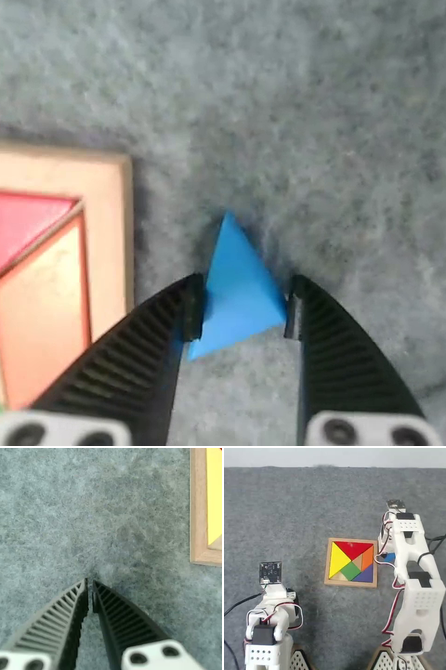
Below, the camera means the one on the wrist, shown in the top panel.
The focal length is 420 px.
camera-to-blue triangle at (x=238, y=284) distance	0.109 m
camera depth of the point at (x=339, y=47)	0.092 m
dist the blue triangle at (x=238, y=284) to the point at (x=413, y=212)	0.048 m
